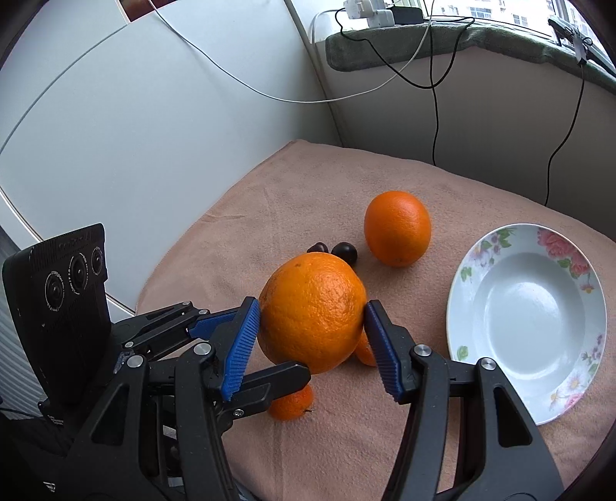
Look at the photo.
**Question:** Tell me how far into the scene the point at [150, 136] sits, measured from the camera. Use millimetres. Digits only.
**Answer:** 278

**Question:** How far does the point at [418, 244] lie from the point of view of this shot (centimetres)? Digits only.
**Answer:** 18.6

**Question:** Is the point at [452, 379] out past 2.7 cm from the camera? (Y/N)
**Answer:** Y

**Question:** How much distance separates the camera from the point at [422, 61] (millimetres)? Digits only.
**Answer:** 271

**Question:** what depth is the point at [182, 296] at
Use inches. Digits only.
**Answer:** 11.9

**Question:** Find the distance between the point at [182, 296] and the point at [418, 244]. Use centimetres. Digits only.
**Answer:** 30.9

